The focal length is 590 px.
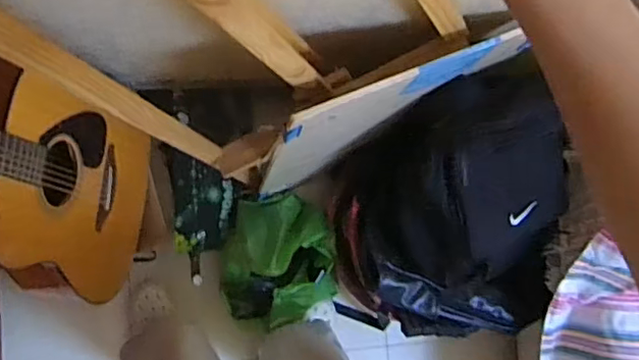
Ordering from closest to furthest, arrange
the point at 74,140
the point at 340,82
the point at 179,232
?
the point at 74,140 < the point at 340,82 < the point at 179,232

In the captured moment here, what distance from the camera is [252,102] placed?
4.408 feet

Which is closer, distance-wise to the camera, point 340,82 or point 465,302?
point 340,82

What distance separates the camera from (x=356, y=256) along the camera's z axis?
1247 millimetres

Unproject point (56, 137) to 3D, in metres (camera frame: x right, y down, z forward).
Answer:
(-0.397, -0.064, 0.841)

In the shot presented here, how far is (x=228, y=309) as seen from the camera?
127.8 centimetres

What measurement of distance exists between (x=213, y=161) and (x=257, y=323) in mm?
423

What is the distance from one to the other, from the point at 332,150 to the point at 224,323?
45.2 centimetres

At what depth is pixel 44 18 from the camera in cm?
80.1

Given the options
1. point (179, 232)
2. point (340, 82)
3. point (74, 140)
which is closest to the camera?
point (74, 140)

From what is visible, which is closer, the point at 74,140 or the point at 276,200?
the point at 74,140

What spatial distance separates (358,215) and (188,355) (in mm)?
559

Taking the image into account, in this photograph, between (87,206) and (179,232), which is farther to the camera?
(179,232)

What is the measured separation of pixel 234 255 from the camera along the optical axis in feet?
4.114

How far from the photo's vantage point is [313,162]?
1.251 metres

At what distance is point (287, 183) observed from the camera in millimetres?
1276

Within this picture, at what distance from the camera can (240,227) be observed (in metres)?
1.272

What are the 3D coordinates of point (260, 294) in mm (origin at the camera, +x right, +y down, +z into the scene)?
(-134, 246, 1252)

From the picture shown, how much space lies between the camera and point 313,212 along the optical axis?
1379 millimetres

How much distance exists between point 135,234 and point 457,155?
65.6 centimetres

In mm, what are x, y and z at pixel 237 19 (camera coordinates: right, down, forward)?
(-91, -171, 623)

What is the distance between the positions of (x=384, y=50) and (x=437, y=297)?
1.716 ft

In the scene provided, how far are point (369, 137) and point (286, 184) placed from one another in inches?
8.27
